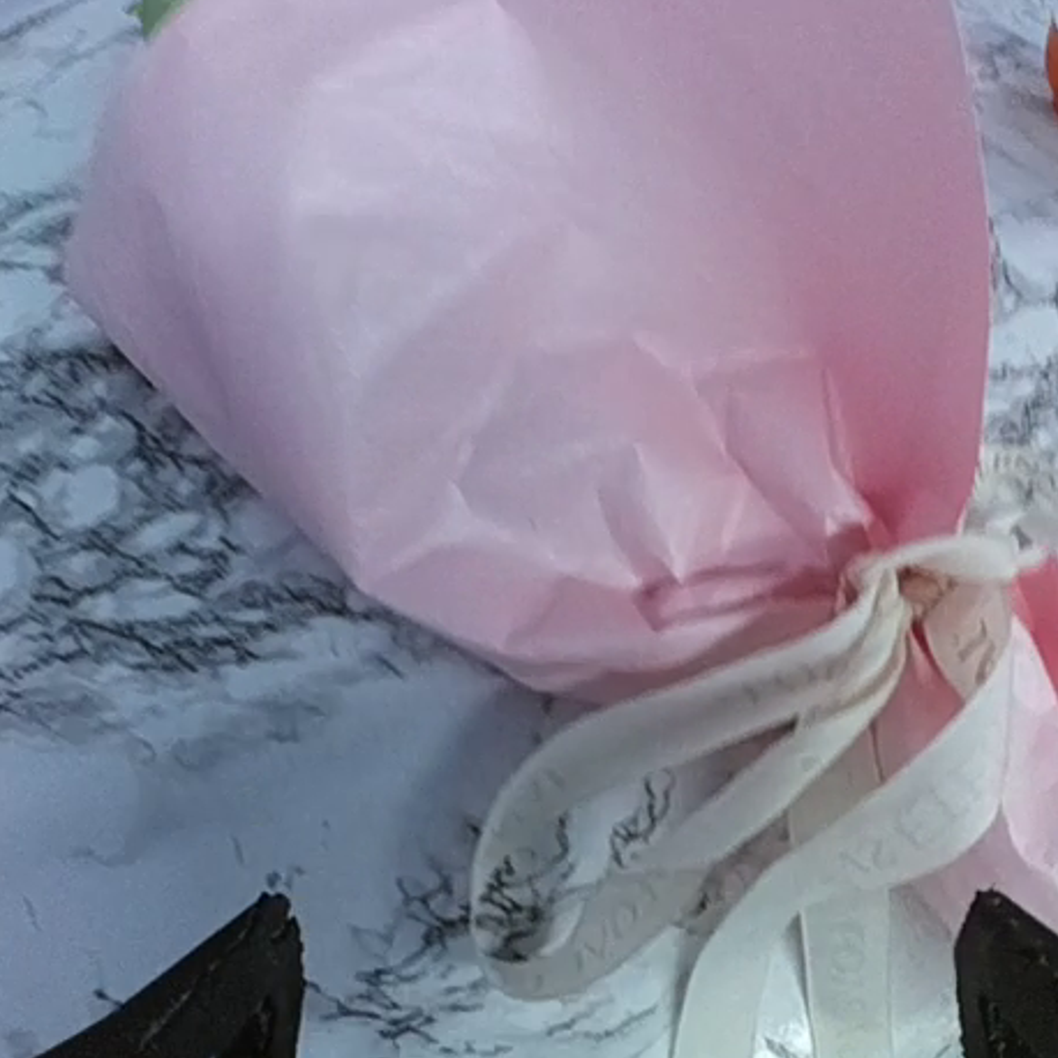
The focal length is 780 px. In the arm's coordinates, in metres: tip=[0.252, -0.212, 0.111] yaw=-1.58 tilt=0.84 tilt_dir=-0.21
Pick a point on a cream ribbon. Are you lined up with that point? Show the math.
Cream ribbon: pixel (839, 675)
Spot straight below the gripper: (543, 902)
Error right in the image: about 0.058 m
Error up in the image: about 0.050 m
Image right, in the arm's axes = (cos(yaw), sin(yaw)) = (cos(-1.58), sin(-1.58)) = (-0.009, -1.000)
Image up, in the arm's axes = (-sin(yaw), cos(yaw)) = (1.000, -0.009)
Move = error right * image right + error up * image up = 0.058 * (-0.009, -1.000) + 0.050 * (1.000, -0.009) = (0.049, -0.058) m
New position = tip + move = (0.252, -0.212) + (0.049, -0.058) = (0.301, -0.270) m
Distance to move = sqrt(0.049^2 + (-0.058)^2) = 0.076 m
Lined up (within 0.02 m)? 0.076 >= 0.02, so no
